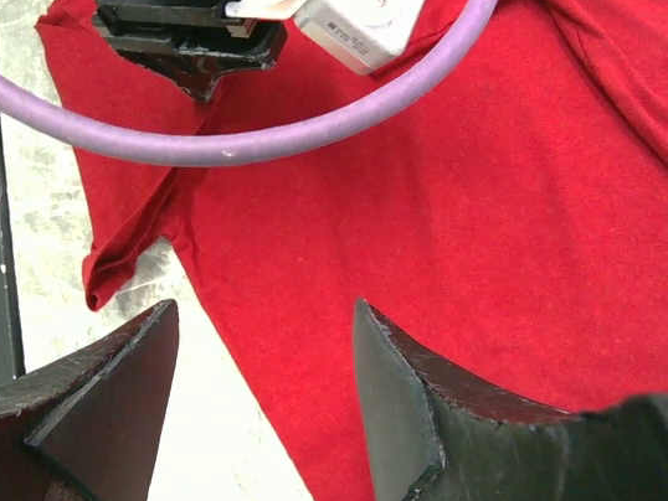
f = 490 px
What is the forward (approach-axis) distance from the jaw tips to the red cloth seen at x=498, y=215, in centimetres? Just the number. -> 12.2
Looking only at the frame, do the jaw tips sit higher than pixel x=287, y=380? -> yes
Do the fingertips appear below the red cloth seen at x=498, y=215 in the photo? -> yes
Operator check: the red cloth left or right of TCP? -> right
